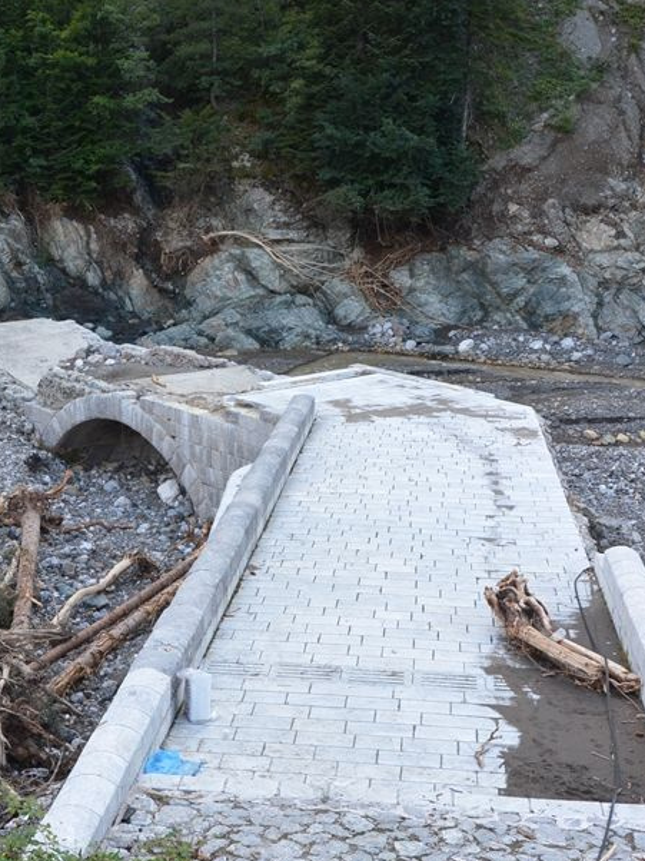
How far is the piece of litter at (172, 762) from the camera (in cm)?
752.3
